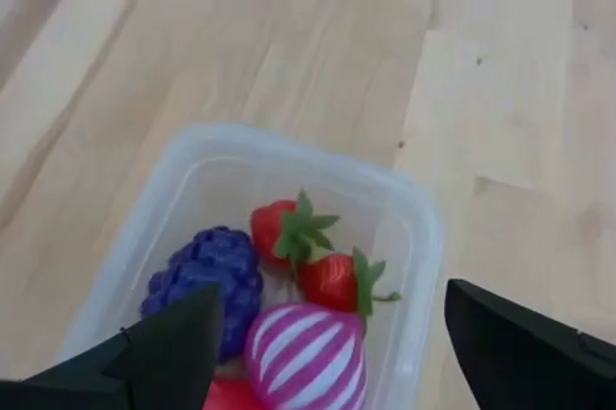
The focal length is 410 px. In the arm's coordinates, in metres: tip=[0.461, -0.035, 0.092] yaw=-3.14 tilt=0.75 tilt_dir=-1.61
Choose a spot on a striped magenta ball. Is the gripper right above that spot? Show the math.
Striped magenta ball: pixel (305, 356)
Where the gripper would land: (315, 325)
Gap right in the picture: about -0.004 m
Gap up in the picture: about -0.011 m
Picture right, in the arm's axes = (cos(yaw), sin(yaw)) = (cos(-3.14), sin(-3.14)) = (-1.000, -0.002)
Picture up, in the arm's axes = (-sin(yaw), cos(yaw)) = (0.002, -1.000)
Move = gap right * picture right + gap up * picture up = -0.004 * (-1.000, -0.002) + (-0.011) * (0.002, -1.000) = (0.004, 0.011) m
Target = tip + move = (0.461, -0.035) + (0.004, 0.011) = (0.465, -0.024) m
Length of the move = sqrt(0.004^2 + 0.011^2) = 0.012 m
Lined up (within 0.02 m)? 0.012 < 0.02, so yes
